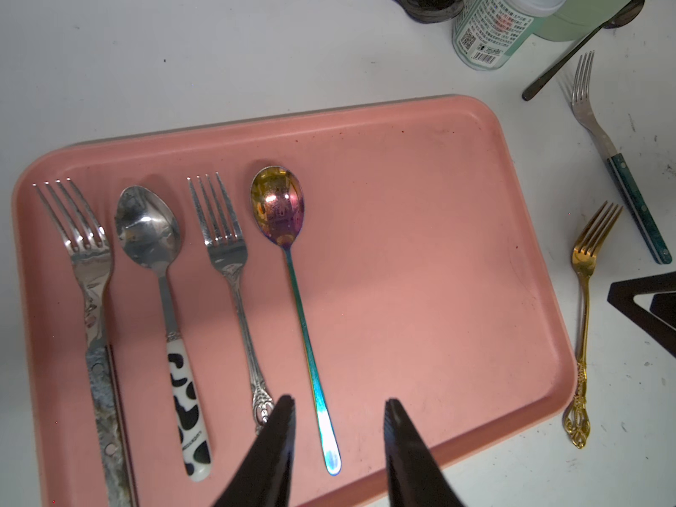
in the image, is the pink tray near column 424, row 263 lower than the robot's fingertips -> No
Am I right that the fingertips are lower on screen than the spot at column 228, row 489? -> No
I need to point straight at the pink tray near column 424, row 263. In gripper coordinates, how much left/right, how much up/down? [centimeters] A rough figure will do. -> Right 7 cm; down 3 cm
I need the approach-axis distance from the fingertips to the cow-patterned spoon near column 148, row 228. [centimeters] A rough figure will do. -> 11 cm
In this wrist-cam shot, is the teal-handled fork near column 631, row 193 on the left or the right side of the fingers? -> Right
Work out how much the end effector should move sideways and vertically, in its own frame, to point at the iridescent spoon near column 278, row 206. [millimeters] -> Left 46 mm; up 20 mm
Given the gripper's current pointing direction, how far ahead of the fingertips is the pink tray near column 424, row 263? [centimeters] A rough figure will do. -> 15 cm
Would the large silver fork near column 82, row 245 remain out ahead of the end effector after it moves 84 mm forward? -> Yes
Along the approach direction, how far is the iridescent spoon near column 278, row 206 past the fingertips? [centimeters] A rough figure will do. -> 13 cm
